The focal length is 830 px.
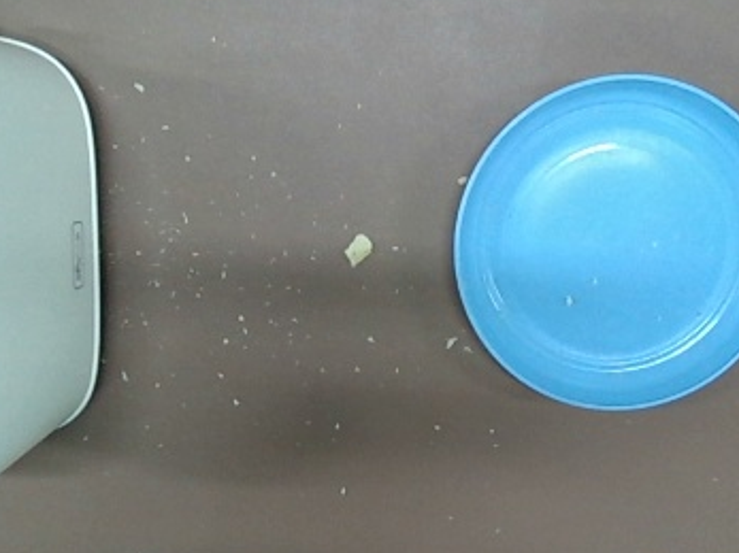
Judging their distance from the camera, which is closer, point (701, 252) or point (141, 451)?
point (701, 252)

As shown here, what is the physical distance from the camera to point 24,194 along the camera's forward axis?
15.94 inches

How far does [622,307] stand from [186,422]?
28.1 centimetres

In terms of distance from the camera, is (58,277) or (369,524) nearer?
(58,277)

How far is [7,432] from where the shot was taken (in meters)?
0.406

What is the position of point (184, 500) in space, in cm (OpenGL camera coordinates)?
(-11.7, -14.4, -53.8)

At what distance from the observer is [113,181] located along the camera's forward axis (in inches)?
19.78

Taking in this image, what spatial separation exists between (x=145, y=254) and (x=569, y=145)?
261mm

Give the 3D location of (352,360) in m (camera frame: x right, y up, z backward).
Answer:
(-0.010, -0.052, -0.516)

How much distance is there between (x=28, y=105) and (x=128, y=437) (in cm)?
21.8

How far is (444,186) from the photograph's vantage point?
1.621 ft

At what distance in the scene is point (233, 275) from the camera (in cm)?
51.0

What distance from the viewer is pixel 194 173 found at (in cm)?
50.0

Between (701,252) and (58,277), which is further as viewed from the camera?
(701,252)

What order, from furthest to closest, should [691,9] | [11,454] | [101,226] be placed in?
1. [101,226]
2. [691,9]
3. [11,454]

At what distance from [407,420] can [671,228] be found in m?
0.201

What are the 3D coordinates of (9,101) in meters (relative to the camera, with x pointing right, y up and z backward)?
(-0.168, 0.082, -0.401)

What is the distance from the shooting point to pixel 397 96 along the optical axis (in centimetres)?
48.6

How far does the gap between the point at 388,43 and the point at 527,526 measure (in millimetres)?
317

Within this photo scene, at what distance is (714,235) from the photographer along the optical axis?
0.482 meters

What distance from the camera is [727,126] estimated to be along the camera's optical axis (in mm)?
462

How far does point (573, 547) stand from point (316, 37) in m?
0.361

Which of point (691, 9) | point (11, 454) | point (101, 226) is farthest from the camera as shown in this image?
point (101, 226)
